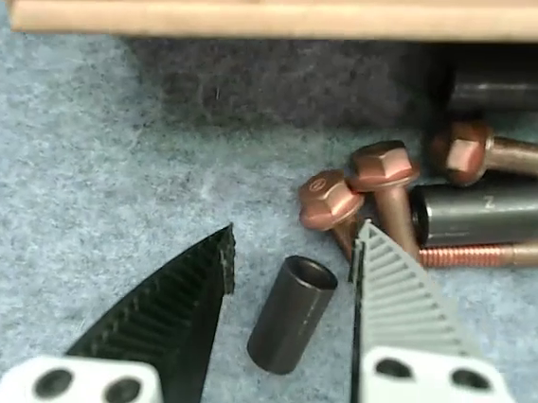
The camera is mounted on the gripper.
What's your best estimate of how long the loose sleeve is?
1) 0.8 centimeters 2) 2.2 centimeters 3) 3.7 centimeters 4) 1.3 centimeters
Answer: 3
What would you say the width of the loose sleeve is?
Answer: 1.7 centimeters
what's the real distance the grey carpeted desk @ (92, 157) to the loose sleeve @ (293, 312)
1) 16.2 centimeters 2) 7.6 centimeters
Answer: 2
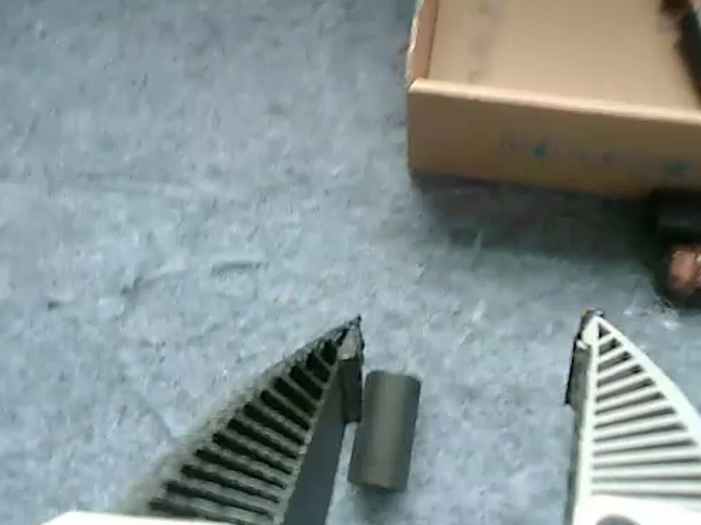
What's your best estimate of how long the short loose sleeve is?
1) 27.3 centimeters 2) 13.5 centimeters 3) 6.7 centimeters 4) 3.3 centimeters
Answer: 4
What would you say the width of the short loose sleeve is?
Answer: 1.7 centimeters
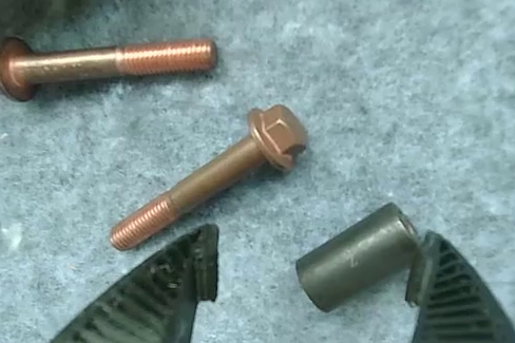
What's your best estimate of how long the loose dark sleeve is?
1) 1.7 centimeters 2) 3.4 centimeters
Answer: 2
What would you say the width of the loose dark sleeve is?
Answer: 1.6 centimeters
